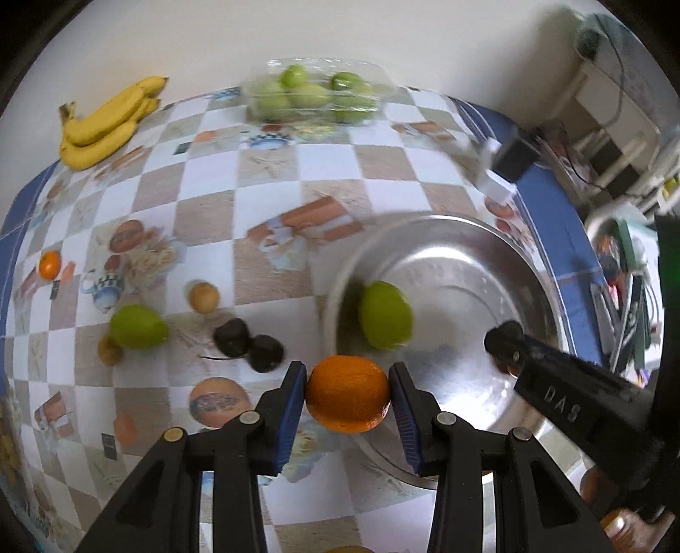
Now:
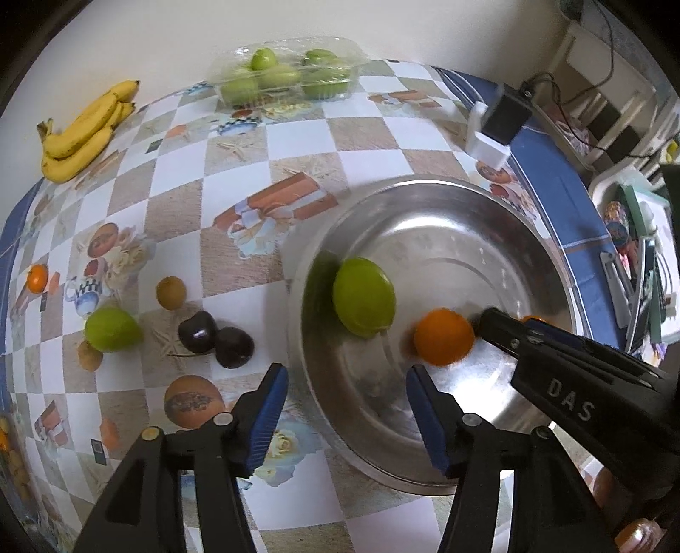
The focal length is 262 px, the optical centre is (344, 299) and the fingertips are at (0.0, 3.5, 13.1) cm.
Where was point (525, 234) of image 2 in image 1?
[523, 267]
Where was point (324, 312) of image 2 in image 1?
[352, 328]
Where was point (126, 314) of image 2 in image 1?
[152, 313]
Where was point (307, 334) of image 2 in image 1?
[339, 346]
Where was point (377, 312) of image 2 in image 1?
[397, 330]
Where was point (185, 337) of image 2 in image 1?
[219, 342]
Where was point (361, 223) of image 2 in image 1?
[385, 250]
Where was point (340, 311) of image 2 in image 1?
[366, 327]
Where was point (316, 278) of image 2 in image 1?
[347, 297]
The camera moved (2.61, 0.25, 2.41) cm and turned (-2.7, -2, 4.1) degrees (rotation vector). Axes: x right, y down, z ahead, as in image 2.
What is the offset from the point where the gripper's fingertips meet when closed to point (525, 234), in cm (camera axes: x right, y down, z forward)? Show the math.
Same point in image 1: (523, 267)
Lens distortion: too large to triangulate
Estimated depth ≈ 18.9 cm
Right of the camera ≈ 16.3 cm
Down from the camera ≈ -5.9 cm
From the fingertips = (right, down, depth) - fingertips = (16.3, -5.9, 18.9) - (0.0, 3.5, 13.1) = (16.3, -9.4, 5.8) cm
Is that point where the fingertips would close? no
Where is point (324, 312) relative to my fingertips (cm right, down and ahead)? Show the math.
Same point in image 1: (352, 328)
Lens distortion: small
With the camera's turn undone = (352, 328) rotated by (2.7, 2, -4.1) degrees = (363, 315)
Parallax in x = 363 - 324 = 39 px
Pixels from centre = 363 - 344 = 19 px
Depth = (focal length × move right - pixels from centre × move ahead) / parallax = (262 × 2.61 - 19 × 2.41) / 39 = (683.82 - 45.79) / 39 = 638.03 / 39 = 16.4 cm
Right of the camera = (x - centre x) × depth / focal length = (324 - 344) × 16.4 / 262 = -1.3 cm
Down from the camera = (y - centre y) × depth / focal length = (312 - 299) × 16.4 / 262 = 0.8 cm
From the fingertips = (right, down, depth) - fingertips = (-1.3, 0.8, 16.4) - (0.0, 3.5, 13.1) = (-1.3, -2.7, 3.3) cm
Is that point where the fingertips would close? no
